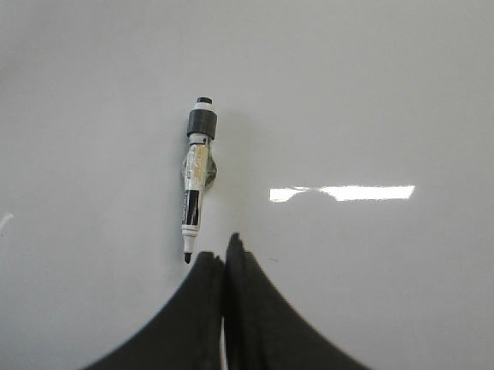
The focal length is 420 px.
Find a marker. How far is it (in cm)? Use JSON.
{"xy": [196, 179], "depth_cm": 34.4}
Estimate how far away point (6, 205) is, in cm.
37.2
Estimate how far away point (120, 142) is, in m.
0.376
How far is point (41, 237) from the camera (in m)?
0.367
